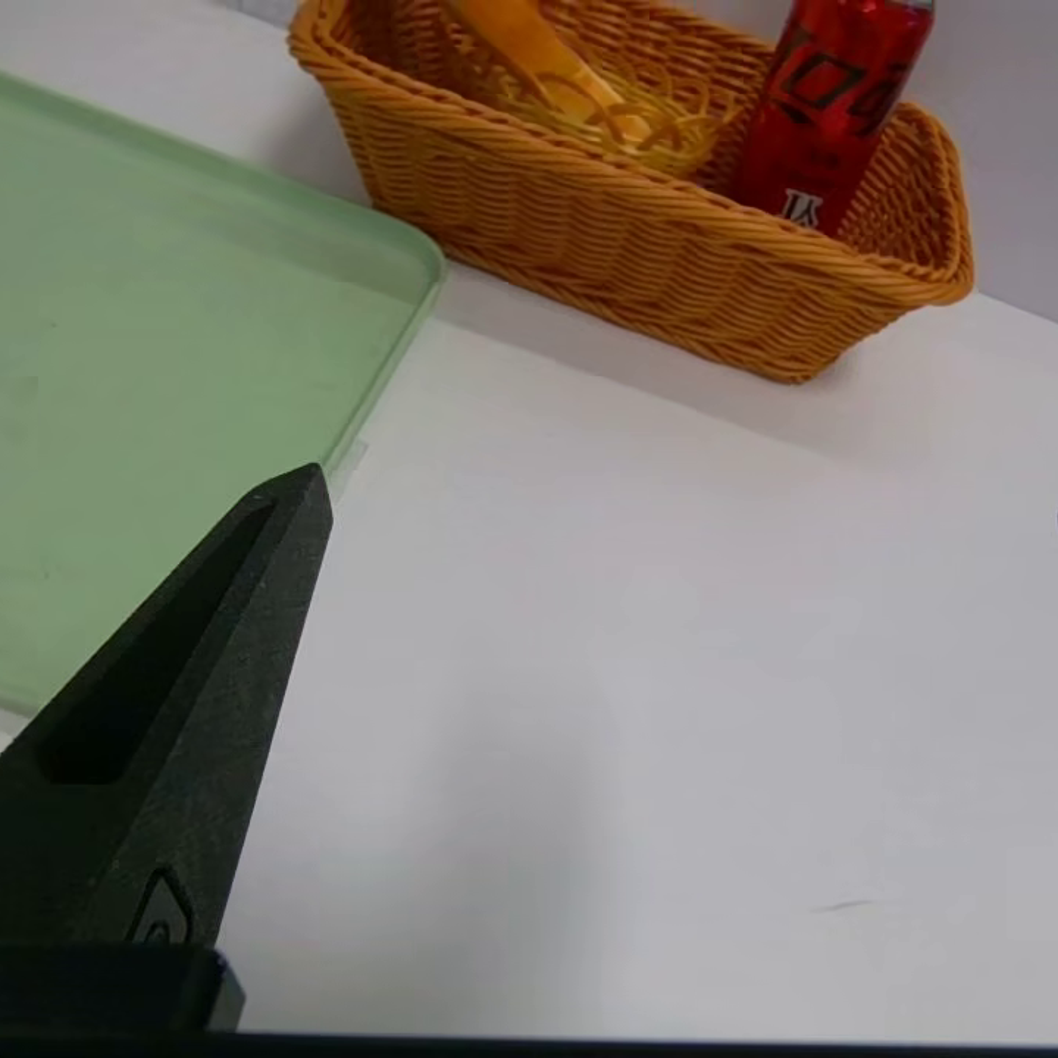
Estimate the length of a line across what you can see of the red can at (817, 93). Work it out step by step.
Real span ≈ 5.3 cm
Edge pixels: (769, 72), (885, 123)
Apparent span = √((885 − 769)² + (123 − 72)²) = 127 px
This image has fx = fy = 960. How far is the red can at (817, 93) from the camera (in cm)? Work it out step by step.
Distance from the camera = focal length × real span / apparent span = 960 × 5.3 / 127 = 40.1 cm
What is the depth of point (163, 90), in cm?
45.9
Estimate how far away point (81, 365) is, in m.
0.33
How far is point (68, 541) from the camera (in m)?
0.29
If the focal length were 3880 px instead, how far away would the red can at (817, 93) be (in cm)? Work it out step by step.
Distance from the camera = focal length × real span / apparent span = 3880 × 5.3 / 127 = 161.9 cm
